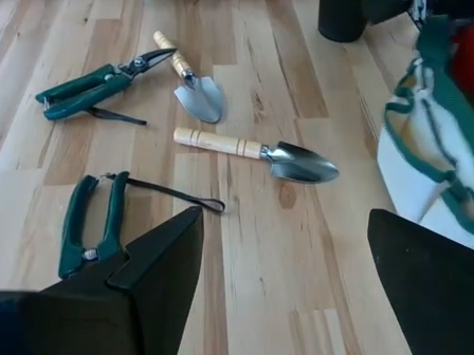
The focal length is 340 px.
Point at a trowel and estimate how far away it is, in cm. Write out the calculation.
Location: (301, 166)
Edge pixels: (177, 128), (335, 176)
Apparent size = sqrt((335 - 177)**2 + (176 - 128)**2) = 165 px
Physical size ~ 17.4 cm
Depth = focal length * physical size / apparent size = 340 * 17.4 / 165 = 35.9 cm
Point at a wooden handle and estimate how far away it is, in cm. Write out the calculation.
Location: (190, 137)
Edge pixels: (173, 134), (259, 151)
Apparent size = sqrt((259 - 173)**2 + (151 - 134)**2) = 88 px
Physical size ~ 9.3 cm
Depth = focal length * physical size / apparent size = 340 * 9.3 / 88 = 35.9 cm
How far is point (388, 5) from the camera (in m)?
0.214
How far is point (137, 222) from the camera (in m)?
0.315
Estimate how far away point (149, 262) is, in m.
0.069
